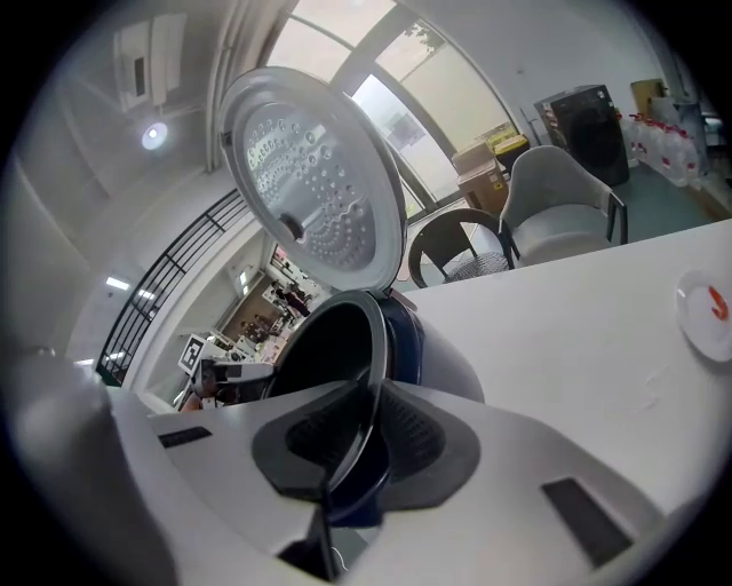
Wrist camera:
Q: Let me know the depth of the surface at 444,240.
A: The depth is 103.0 cm.
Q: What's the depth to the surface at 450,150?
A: 216.9 cm, roughly.
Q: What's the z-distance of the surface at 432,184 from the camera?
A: 282.4 cm or so.
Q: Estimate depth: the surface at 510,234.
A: Estimated at 66.3 cm.
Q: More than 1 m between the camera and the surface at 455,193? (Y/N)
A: Y
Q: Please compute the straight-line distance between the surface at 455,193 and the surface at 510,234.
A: Approximately 280.2 cm.
